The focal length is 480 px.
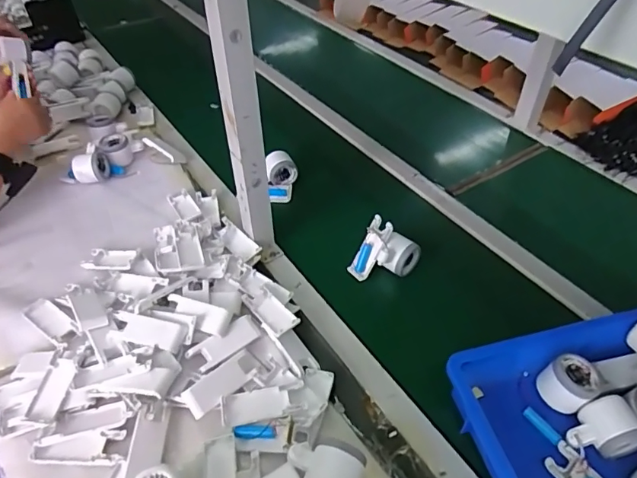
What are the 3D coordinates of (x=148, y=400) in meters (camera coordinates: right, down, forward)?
(-0.212, 0.200, 0.596)

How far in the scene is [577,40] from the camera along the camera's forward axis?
240mm

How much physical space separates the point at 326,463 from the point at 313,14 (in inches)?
54.13

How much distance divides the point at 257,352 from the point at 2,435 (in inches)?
12.60

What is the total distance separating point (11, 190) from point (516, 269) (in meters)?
0.903

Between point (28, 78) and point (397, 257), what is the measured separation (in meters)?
0.789

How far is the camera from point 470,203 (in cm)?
92.2

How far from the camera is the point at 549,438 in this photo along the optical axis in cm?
57.8

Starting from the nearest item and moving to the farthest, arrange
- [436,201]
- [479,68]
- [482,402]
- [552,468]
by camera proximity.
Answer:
[552,468] < [482,402] < [436,201] < [479,68]

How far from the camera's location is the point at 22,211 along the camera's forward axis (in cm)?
88.4

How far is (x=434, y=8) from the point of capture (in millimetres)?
1418

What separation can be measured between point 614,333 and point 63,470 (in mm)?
705

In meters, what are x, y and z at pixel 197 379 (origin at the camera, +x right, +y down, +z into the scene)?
(-0.156, 0.180, 0.617)

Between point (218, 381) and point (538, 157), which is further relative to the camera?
point (538, 157)

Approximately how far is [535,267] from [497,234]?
0.091 meters

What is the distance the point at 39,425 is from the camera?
0.584 metres

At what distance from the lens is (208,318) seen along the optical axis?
25.98 inches

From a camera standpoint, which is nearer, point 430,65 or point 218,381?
point 218,381

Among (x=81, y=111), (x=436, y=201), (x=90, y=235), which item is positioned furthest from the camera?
(x=81, y=111)

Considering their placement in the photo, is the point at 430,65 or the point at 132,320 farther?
the point at 430,65

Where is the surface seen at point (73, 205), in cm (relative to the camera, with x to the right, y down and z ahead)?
(-46.3, -6.4, 89.5)

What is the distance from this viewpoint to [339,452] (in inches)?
20.68

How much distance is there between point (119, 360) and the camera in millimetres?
625
